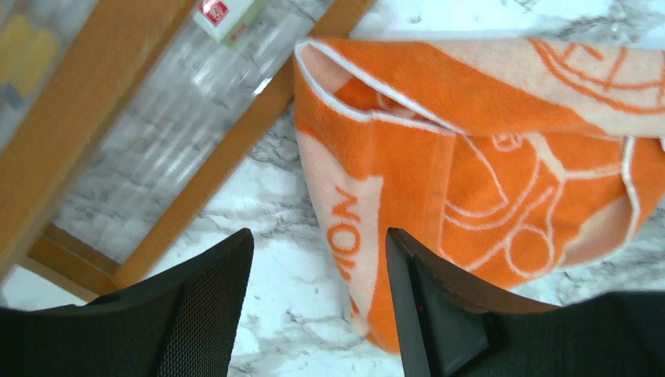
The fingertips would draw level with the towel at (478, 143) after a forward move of 5 in.
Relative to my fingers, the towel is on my right.
